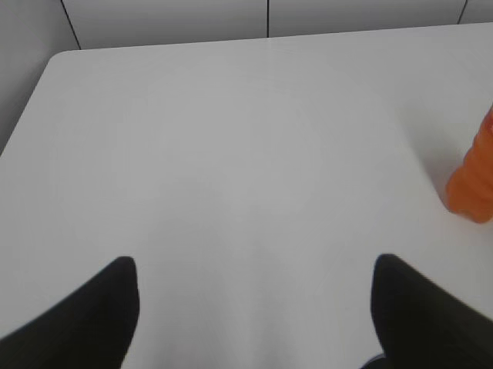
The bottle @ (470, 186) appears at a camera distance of 40.4cm.
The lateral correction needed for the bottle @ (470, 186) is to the right.
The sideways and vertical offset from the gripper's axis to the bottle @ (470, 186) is 23.2cm to the right and 8.3cm down.
